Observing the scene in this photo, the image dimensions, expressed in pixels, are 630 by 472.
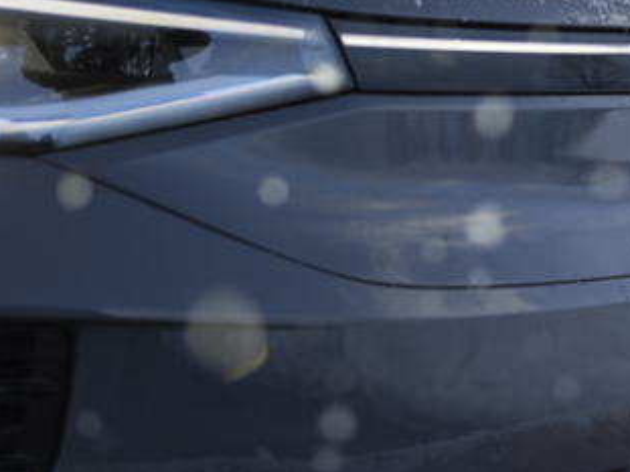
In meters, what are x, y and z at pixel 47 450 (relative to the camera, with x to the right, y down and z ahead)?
(-0.23, 0.19, 1.00)

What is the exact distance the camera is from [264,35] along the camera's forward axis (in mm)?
1077

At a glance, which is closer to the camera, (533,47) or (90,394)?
(90,394)

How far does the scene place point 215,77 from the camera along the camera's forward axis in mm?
1063

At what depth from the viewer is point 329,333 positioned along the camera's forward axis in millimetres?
1026

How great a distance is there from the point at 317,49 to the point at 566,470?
52cm

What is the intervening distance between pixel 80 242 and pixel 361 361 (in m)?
0.28

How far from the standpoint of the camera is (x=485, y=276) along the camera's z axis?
3.56 feet

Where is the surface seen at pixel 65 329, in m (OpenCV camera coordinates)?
(-0.22, 0.08, 0.99)

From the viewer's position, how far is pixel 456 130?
1.13m

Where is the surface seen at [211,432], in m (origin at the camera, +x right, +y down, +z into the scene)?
(-0.09, 0.18, 1.01)

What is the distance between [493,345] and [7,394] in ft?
1.50

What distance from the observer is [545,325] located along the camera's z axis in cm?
110

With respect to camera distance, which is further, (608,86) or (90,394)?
(608,86)

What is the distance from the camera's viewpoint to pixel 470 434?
1.08 metres

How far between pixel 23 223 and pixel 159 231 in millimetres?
113

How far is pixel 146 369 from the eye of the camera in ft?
3.28

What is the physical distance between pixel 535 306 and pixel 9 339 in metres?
0.51

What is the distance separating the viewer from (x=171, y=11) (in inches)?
42.0

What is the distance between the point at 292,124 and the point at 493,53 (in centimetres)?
25
